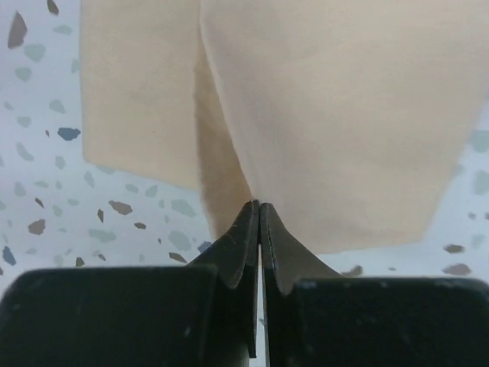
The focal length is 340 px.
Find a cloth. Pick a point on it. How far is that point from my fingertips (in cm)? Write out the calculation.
Where the fingertips would meet: at (259, 210), depth ≈ 14.9 cm
Cloth: at (345, 68), depth ≈ 20.5 cm
Ahead = object depth - fingertip depth = 20.5 - 14.9 = 5.6 cm
Right of the fingertips ≈ 5.1 cm
Down from the fingertips ≈ -7.9 cm
Distance = sqrt(ahead^2 + right^2 + down^2) = sqrt(5.6^2 + 5.1^2 + (-7.9)^2) = 10.9 cm
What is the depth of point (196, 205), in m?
0.276
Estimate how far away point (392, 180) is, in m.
0.236
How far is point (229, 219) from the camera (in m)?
0.266
